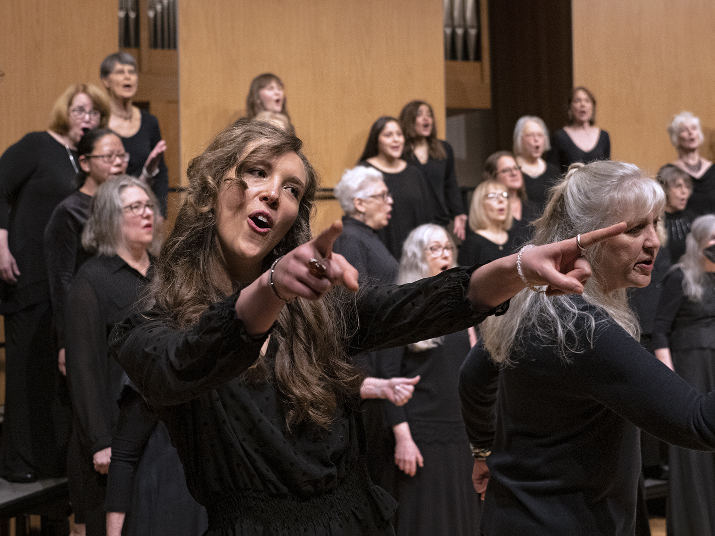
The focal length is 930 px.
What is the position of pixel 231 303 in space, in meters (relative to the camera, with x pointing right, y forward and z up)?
(-0.15, 1.15, -0.04)

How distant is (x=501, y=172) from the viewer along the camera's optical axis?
518 centimetres

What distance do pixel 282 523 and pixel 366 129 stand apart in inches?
200

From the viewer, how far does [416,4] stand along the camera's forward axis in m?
6.47

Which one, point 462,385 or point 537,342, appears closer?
point 537,342

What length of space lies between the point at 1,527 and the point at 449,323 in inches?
132

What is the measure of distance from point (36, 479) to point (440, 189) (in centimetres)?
272

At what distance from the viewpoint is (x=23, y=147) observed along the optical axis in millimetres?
4316

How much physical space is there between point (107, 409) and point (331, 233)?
2404 mm

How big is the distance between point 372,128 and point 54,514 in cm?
255

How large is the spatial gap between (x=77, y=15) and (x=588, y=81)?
3.65 meters

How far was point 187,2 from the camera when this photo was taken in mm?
5814

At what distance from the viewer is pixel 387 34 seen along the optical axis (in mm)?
6380

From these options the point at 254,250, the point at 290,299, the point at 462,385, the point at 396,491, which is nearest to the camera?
the point at 290,299

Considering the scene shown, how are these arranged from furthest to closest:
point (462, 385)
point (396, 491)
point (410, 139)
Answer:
point (410, 139) → point (396, 491) → point (462, 385)

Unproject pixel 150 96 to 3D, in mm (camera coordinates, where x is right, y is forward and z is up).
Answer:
(-1755, 8048, 1461)

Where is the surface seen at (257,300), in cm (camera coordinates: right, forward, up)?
(-12, 111, -4)

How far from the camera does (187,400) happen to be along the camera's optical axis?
121cm

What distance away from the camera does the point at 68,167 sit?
4.32m

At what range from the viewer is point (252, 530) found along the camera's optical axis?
1336mm

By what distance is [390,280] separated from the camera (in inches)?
149

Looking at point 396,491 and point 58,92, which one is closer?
point 396,491

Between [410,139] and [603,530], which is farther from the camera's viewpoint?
[410,139]
